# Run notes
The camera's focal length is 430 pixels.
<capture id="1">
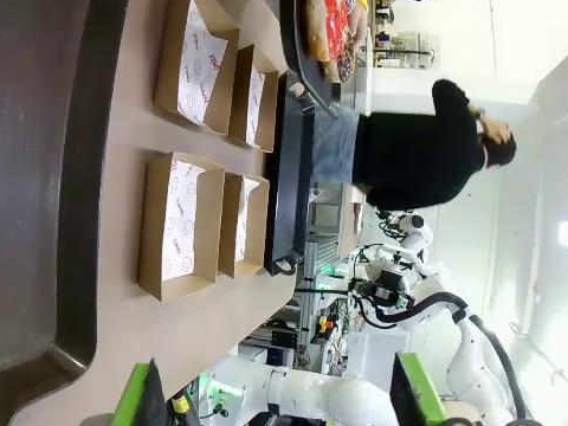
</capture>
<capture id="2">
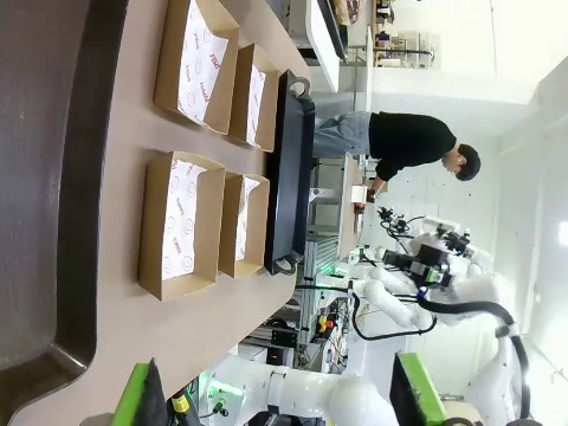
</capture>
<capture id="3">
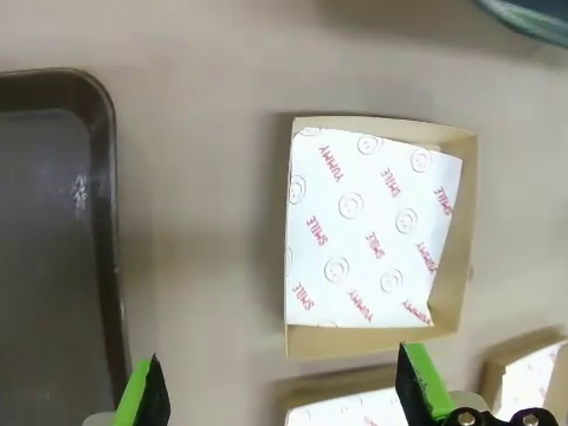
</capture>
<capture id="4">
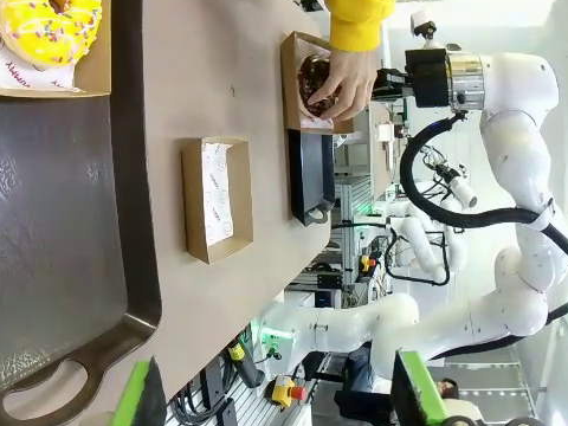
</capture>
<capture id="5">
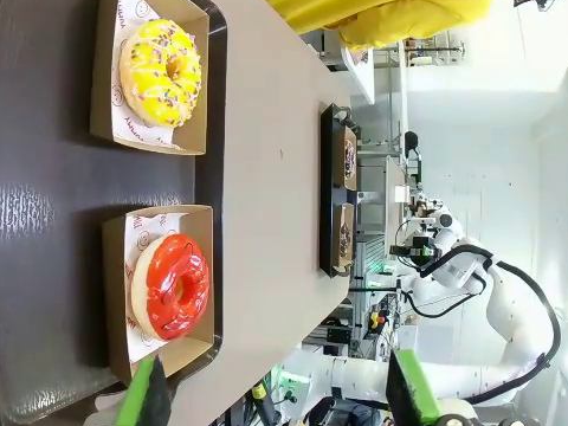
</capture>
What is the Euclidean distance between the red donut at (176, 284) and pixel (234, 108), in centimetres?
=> 26.5 centimeters
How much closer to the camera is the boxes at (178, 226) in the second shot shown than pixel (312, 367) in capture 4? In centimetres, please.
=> 297.5 centimeters
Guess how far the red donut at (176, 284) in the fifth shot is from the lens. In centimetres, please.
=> 36.0 centimeters
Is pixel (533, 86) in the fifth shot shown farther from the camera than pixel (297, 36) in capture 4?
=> yes
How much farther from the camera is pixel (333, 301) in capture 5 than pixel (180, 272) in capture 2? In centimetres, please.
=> 54.1 centimeters
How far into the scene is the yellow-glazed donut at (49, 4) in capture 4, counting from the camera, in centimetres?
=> 23.4 centimeters
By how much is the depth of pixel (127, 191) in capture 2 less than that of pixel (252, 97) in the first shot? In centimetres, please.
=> 28.1 centimeters
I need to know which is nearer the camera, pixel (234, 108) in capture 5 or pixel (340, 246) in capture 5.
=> pixel (234, 108) in capture 5
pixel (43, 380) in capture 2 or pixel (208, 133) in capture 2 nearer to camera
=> pixel (43, 380) in capture 2
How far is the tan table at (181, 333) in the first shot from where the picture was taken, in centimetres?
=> 49.1 centimeters
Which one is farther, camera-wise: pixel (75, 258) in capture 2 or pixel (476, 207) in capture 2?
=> pixel (476, 207) in capture 2
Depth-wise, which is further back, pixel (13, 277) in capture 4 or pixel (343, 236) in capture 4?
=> pixel (343, 236) in capture 4
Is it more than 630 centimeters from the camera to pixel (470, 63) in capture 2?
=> no
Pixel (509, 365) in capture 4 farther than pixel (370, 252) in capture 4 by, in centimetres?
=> 161.0 centimeters
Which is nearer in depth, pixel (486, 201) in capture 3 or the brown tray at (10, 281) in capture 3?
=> the brown tray at (10, 281) in capture 3
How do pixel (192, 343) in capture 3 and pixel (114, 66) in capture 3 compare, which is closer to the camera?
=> pixel (114, 66) in capture 3
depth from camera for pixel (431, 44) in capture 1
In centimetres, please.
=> 410.4 centimeters
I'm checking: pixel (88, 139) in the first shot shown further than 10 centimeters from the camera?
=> yes
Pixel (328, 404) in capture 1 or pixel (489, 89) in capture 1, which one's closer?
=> pixel (328, 404) in capture 1
